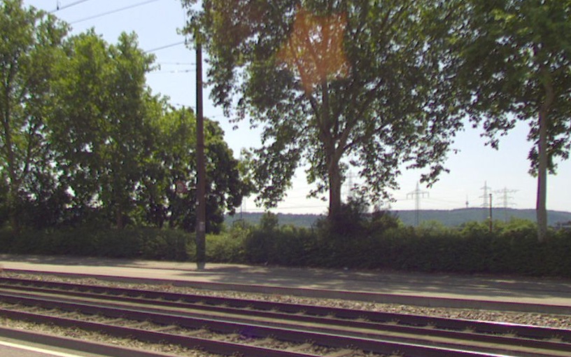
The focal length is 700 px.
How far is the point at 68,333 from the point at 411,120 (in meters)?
22.5

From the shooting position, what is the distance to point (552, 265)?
24.6m

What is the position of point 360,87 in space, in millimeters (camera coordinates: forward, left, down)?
(28119, -2906, -3489)

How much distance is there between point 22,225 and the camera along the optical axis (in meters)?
43.6

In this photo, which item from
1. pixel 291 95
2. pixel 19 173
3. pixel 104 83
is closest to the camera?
pixel 291 95

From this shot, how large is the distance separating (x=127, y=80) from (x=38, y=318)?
1141 inches

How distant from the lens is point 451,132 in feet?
96.5

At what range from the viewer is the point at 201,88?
108 ft

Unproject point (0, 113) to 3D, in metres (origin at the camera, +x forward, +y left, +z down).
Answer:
(44.86, 18.74, -4.12)

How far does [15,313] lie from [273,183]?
22.5 metres

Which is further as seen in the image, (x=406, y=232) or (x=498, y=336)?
(x=406, y=232)

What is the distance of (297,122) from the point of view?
103ft

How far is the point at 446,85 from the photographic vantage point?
29.8m

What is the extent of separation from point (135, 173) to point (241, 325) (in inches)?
1096

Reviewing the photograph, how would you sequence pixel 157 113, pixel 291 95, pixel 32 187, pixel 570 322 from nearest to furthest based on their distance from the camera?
pixel 570 322
pixel 291 95
pixel 157 113
pixel 32 187

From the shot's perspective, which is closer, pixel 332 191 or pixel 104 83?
pixel 332 191

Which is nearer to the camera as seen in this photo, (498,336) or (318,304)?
(498,336)

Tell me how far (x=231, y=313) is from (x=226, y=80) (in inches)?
852

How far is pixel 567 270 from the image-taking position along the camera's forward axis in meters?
24.2

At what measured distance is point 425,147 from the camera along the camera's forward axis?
29.8 m

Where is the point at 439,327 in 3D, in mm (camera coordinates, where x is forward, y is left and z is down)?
(11677, -2534, 2400)

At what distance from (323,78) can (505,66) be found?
30.0 feet

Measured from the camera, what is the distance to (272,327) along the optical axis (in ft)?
35.2
